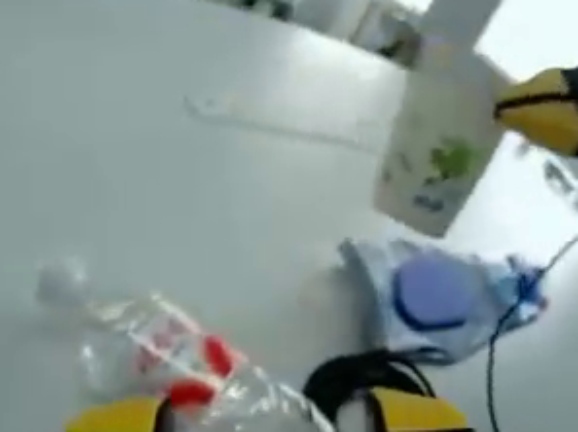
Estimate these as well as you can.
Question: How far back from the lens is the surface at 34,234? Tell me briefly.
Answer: Estimated at 24.9 cm.

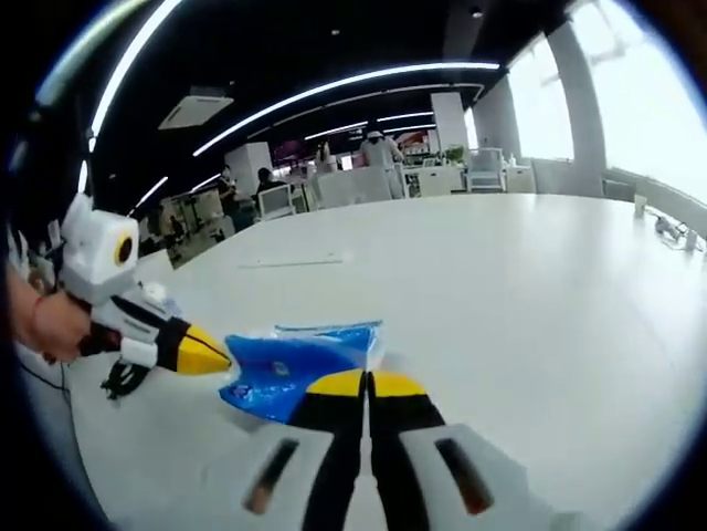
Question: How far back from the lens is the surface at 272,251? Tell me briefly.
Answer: Estimated at 58.9 cm.

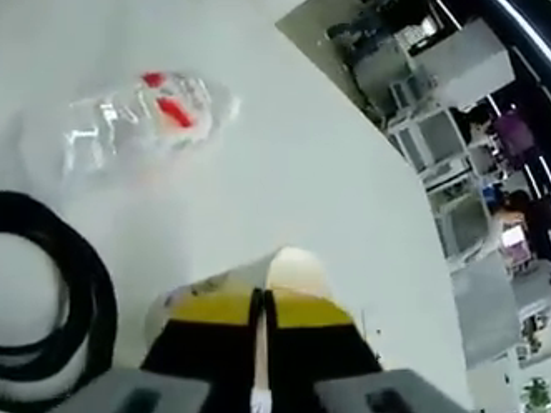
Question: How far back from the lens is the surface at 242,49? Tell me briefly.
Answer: Estimated at 41.2 cm.

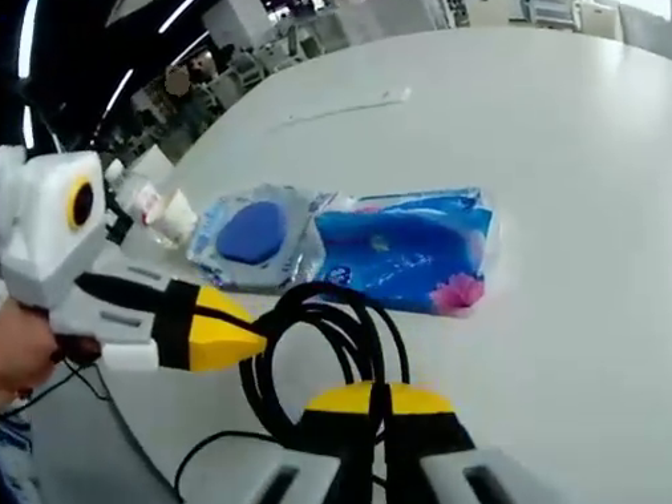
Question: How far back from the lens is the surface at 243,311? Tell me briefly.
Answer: Estimated at 16.6 cm.

